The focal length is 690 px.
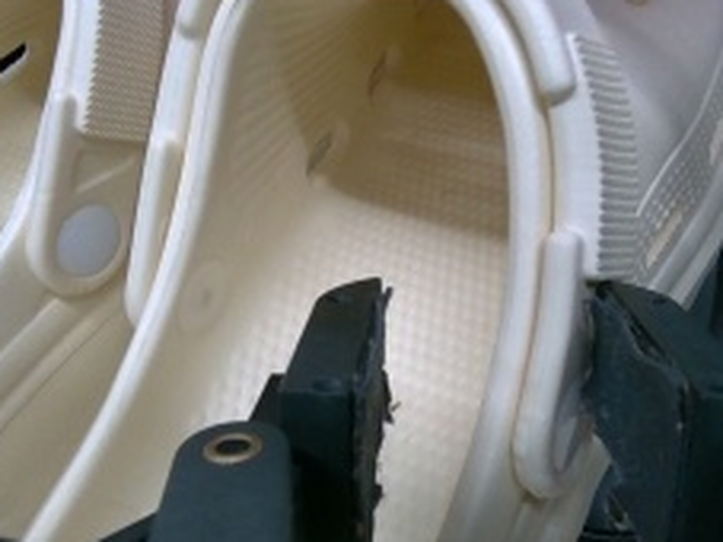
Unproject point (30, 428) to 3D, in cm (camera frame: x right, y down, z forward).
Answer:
(-7.1, 3.4, 15.5)

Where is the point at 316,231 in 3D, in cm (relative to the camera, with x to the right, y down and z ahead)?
(-1.1, -1.0, 18.5)

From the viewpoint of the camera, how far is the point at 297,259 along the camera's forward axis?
0.596 ft

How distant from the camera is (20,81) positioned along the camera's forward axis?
214 millimetres

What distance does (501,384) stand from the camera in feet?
0.37

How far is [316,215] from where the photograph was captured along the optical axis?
186 mm

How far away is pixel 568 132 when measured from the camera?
0.12m

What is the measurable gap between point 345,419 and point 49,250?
0.10 metres

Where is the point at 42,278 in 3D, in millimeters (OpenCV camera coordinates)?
(-65, 2, 149)

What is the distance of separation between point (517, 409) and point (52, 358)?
0.10 m

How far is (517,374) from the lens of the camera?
100 millimetres

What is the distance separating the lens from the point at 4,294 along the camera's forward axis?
0.479 ft

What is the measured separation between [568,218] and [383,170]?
82mm

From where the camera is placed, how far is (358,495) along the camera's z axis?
0.08m

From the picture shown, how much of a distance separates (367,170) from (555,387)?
0.11 metres

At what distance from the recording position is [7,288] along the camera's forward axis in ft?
0.48

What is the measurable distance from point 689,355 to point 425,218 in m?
0.11

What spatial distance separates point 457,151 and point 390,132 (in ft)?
0.07
